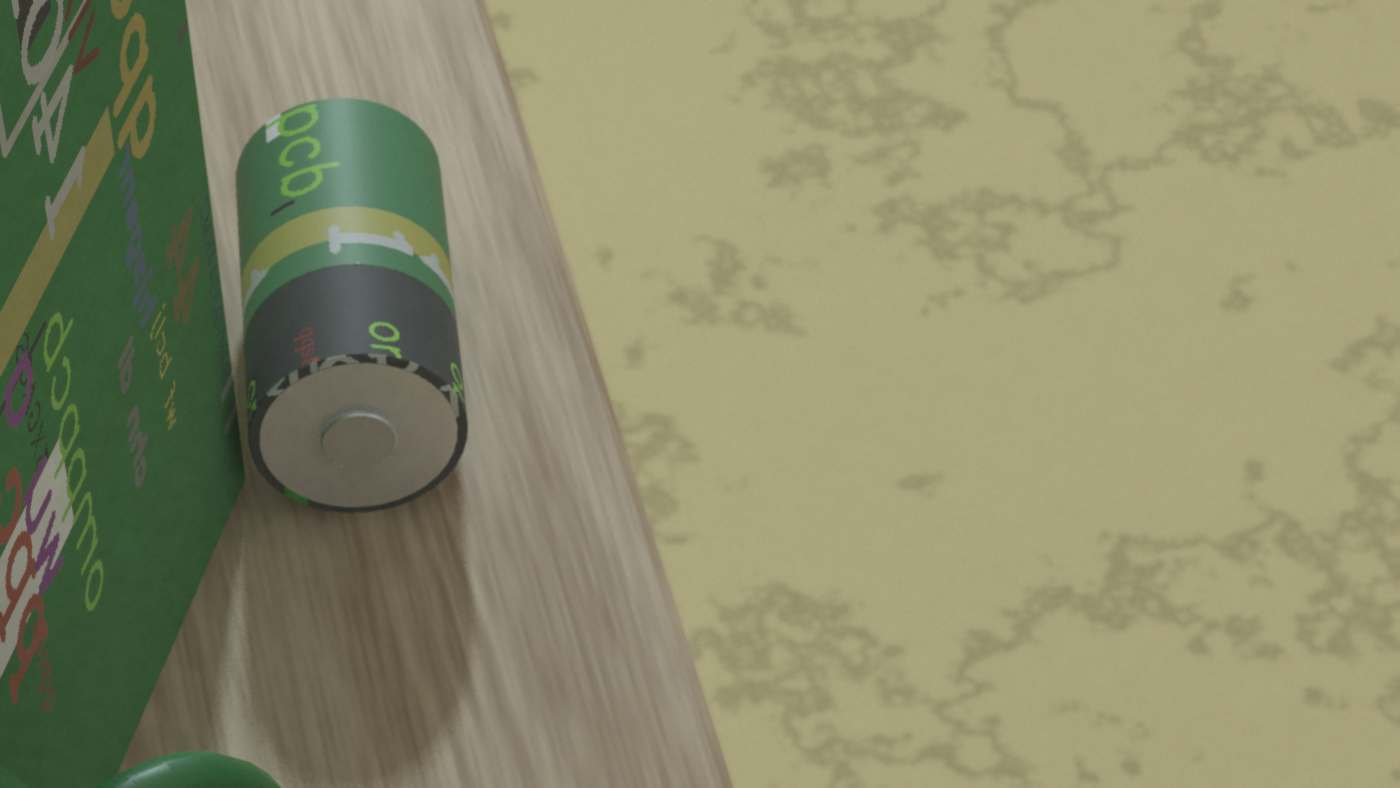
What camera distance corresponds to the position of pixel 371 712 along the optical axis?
0.594 meters

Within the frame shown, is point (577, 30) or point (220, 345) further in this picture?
point (577, 30)

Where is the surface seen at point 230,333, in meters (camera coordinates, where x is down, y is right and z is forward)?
(-0.010, -0.075, 0.655)

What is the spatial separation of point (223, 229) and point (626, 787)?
0.140 m

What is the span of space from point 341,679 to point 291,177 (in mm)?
84

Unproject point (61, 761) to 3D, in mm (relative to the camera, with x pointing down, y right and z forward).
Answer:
(50, -88, 559)

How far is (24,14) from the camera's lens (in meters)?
0.503

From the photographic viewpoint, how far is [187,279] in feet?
1.918

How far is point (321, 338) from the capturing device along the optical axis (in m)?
0.605

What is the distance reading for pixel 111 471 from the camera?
1.846 ft

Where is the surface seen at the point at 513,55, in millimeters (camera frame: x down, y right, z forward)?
(-161, -89, 1941)

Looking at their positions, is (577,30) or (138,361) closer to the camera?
(138,361)

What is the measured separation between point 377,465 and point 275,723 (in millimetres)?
46

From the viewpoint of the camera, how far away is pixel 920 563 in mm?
1691

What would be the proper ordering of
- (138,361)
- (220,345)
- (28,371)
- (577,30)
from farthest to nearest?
(577,30)
(220,345)
(138,361)
(28,371)

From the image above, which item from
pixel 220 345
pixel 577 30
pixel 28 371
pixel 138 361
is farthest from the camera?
pixel 577 30

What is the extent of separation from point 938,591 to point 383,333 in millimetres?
1087

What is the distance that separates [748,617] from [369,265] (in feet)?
3.482

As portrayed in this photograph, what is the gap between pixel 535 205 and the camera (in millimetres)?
676

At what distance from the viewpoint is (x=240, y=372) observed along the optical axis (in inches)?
25.50

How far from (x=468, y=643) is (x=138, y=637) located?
0.050 metres

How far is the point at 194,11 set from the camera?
28.18 inches

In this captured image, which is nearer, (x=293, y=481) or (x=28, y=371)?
(x=28, y=371)
